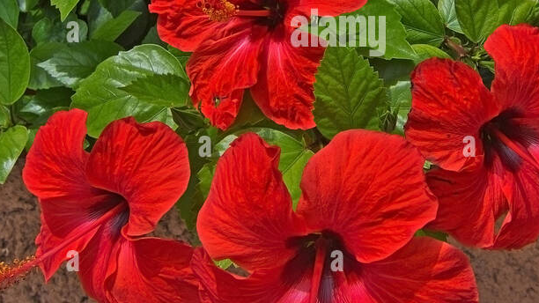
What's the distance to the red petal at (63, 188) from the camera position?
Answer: I'd say 49.7 centimeters.
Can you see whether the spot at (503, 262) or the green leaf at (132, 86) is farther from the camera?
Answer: Farther: the spot at (503, 262)
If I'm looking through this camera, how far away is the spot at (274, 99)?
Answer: The camera is 47.8 centimeters from the spot at (274, 99).
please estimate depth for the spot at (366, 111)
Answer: Roughly 45.8 centimeters.
